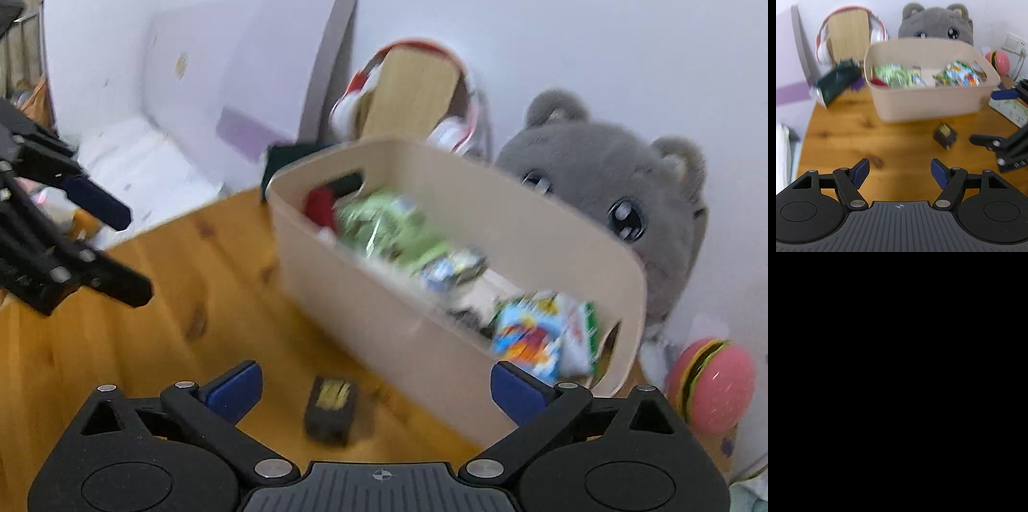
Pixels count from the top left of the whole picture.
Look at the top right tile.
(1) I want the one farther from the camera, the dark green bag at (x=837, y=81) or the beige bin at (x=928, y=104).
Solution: dark green bag
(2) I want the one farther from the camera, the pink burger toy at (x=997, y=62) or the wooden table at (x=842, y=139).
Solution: pink burger toy
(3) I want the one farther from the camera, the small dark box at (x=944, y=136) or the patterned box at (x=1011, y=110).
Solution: patterned box
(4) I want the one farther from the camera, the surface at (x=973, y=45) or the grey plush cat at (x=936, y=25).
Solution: surface at (x=973, y=45)
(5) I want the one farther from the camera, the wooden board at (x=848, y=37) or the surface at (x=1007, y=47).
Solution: surface at (x=1007, y=47)
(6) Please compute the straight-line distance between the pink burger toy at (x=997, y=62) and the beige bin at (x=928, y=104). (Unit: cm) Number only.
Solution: 33.2
